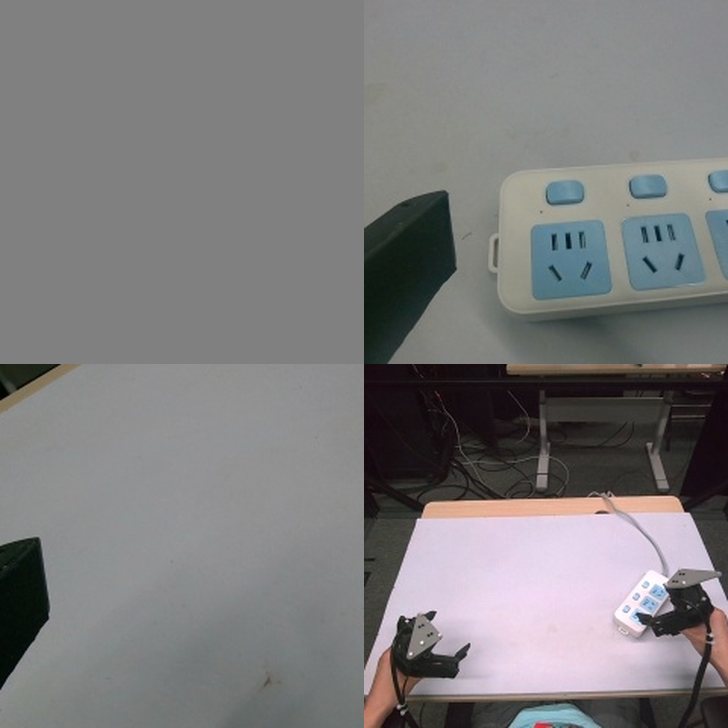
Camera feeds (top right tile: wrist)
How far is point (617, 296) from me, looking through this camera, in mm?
Approximately 137 mm.

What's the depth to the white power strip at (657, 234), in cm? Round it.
That's 15 cm.

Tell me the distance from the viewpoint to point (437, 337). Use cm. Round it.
Around 16 cm.

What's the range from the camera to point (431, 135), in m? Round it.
Depth: 0.23 m.

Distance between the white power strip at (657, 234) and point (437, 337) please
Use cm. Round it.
~11 cm

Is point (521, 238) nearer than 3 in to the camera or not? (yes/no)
no

